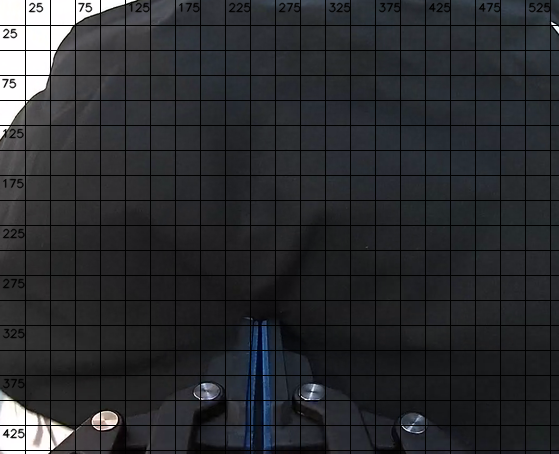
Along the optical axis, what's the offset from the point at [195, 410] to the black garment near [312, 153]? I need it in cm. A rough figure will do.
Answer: 6
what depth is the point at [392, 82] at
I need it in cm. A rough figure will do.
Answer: 13
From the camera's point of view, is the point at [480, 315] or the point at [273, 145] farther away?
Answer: point at [273, 145]
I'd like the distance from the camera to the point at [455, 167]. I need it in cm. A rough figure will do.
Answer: 11
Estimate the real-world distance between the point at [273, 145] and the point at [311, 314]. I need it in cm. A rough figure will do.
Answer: 7
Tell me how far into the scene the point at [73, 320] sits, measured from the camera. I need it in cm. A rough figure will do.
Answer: 13
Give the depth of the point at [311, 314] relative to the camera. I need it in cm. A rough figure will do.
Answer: 11
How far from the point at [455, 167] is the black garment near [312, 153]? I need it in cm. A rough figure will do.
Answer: 6
